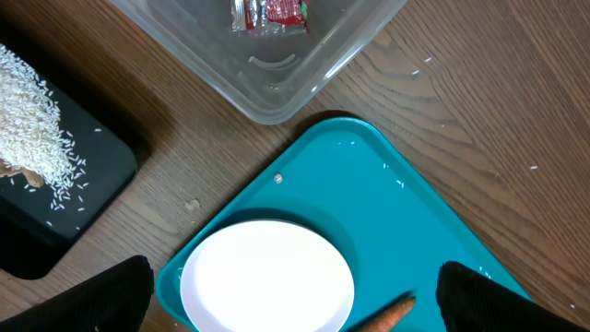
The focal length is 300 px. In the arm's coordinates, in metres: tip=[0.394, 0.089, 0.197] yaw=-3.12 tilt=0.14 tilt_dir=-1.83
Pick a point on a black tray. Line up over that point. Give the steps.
Black tray: at (35, 243)
Where the gripper would land: (286, 135)
Offset right in the image ≈ -0.268 m
Offset up in the image ≈ -0.116 m
Image right, in the arm's axes = (cos(yaw), sin(yaw)) = (cos(-3.12), sin(-3.12)) = (-1.000, -0.022)
Image up, in the arm's axes = (-sin(yaw), cos(yaw)) = (0.022, -1.000)
Move = offset right × image right + offset up × image up = -0.268 × (-1.000, -0.022) + (-0.116) × (0.022, -1.000) = (0.265, 0.122) m
New position = tip + move = (0.394, 0.089) + (0.265, 0.122) = (0.659, 0.211) m
Distance to move = √(0.265² + 0.122²) = 0.292 m
Lined up already (within 0.02 m)? 0.292 ≥ 0.02, so no
